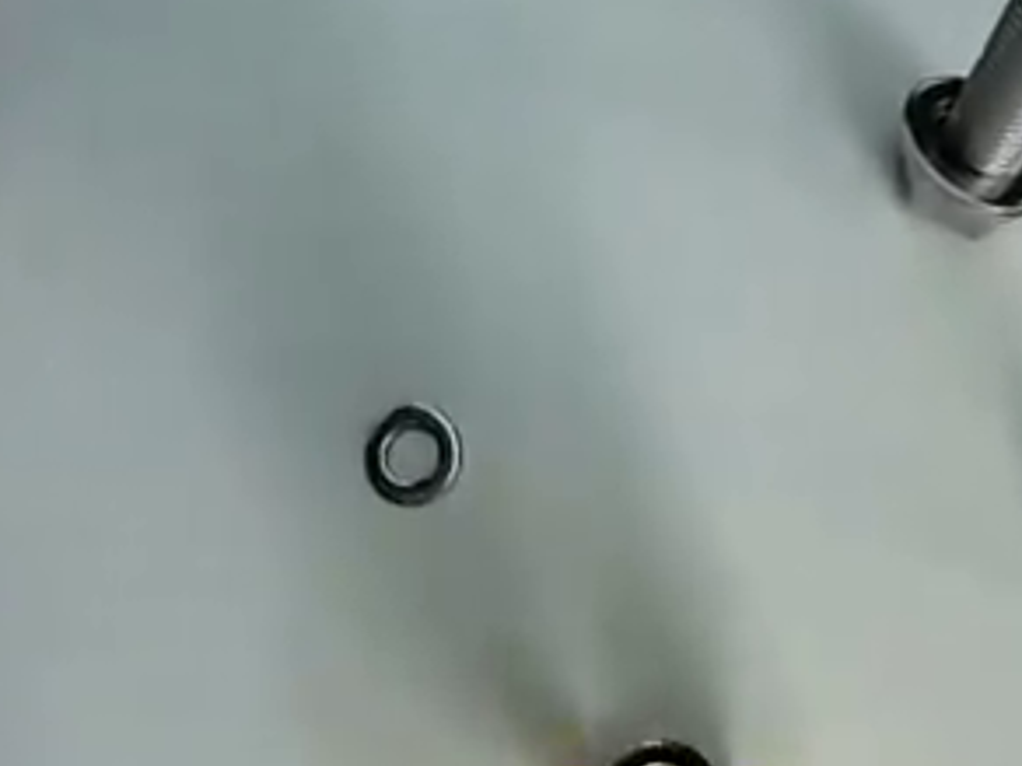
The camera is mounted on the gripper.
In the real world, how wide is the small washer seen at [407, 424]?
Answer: Something like 19mm.
